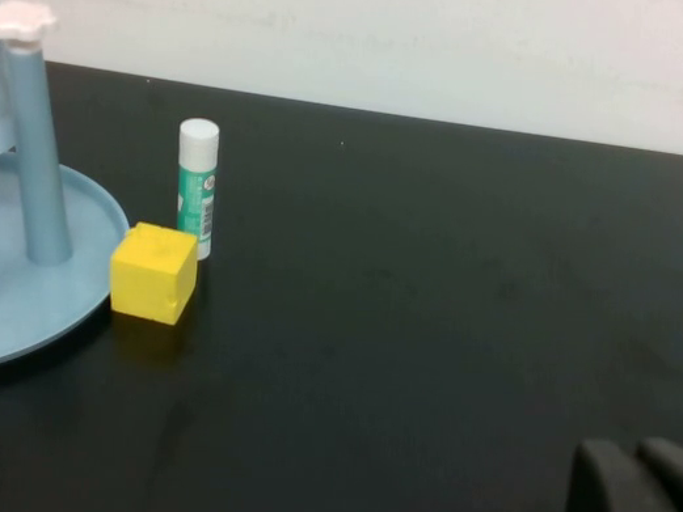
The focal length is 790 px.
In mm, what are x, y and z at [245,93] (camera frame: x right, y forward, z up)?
(-75, 625, 128)

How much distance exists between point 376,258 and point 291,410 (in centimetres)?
13.7

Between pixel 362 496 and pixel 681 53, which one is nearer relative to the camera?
pixel 362 496

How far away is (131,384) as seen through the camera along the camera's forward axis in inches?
14.61

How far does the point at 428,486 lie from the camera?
1.180ft

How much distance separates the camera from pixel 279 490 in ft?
1.124

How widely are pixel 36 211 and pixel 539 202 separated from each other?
341mm

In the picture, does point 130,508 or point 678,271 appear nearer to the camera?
point 130,508

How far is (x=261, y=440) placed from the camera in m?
0.361

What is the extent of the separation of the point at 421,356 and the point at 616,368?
112 mm

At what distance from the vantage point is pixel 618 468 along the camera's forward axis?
0.102 metres

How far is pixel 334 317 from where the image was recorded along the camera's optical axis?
43.6 centimetres

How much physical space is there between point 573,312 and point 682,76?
289 millimetres

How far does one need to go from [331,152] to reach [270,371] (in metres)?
0.224

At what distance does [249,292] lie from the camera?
0.439m

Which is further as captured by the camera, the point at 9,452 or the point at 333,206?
the point at 333,206

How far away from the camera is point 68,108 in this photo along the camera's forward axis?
554 millimetres

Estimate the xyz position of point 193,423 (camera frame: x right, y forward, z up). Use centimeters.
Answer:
(-6.8, 36.0, -7.7)

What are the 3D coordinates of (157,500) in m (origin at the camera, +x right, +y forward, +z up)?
(-0.077, 0.326, -0.103)

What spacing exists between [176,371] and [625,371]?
0.807 ft

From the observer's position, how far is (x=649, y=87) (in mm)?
666
